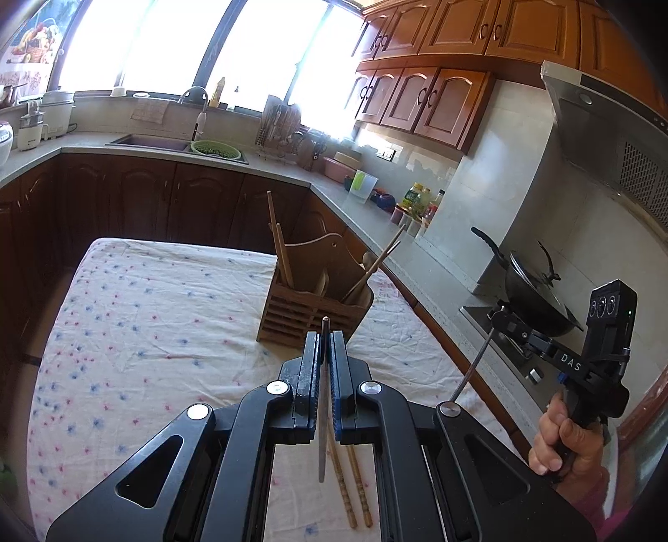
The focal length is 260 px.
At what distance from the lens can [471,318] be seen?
62.3 cm

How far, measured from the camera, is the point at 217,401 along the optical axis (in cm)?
28.0

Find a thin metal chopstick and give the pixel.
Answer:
(322, 438)

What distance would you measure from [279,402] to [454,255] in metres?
1.016

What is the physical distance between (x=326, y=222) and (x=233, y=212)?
511 millimetres

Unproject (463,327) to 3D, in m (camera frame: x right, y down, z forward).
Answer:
(0.364, 0.138, 0.578)

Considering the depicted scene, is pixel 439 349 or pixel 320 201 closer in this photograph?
pixel 439 349

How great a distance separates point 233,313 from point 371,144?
1848 mm

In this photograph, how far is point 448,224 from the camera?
3.145 feet

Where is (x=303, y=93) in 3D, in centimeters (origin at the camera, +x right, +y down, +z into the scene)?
(-14.0, -139.4, 163.5)

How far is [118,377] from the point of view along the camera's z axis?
234mm

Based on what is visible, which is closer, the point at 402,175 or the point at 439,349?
the point at 439,349

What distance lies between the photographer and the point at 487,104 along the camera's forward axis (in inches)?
29.13

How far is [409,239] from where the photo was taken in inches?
43.29

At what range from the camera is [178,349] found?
318 mm

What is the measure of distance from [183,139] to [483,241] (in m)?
1.763

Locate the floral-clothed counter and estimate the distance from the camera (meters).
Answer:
[167,313], 0.362 meters

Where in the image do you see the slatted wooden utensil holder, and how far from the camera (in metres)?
(309, 309), 0.369 metres

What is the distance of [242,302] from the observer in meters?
0.458

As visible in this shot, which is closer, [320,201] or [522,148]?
[522,148]
